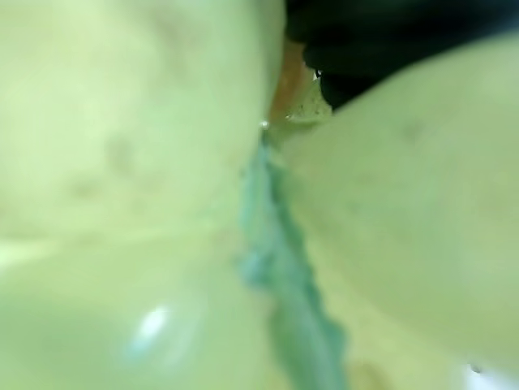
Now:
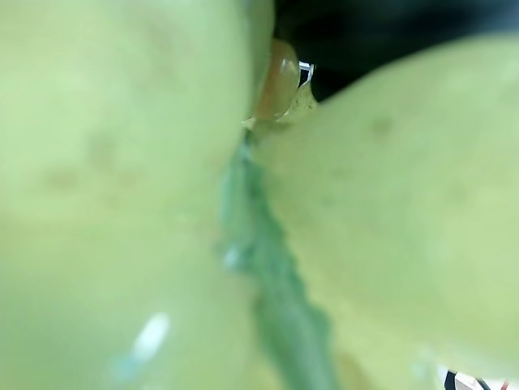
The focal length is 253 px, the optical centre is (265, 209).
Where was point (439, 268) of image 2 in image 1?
out of view
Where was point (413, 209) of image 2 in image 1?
out of view
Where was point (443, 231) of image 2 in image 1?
out of view
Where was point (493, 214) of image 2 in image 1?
out of view
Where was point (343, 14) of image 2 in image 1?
on the gripper
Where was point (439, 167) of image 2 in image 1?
out of view
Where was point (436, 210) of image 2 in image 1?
out of view
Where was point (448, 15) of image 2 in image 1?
on the gripper
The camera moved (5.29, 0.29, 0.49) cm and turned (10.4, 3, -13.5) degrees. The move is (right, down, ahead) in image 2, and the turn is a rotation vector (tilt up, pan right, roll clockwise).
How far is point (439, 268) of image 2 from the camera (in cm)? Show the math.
Same point in image 1: out of view, so can't triangulate
Depth ≈ 6.7 cm
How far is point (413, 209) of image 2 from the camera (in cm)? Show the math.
Same point in image 1: out of view, so can't triangulate
Depth ≈ 6.9 cm
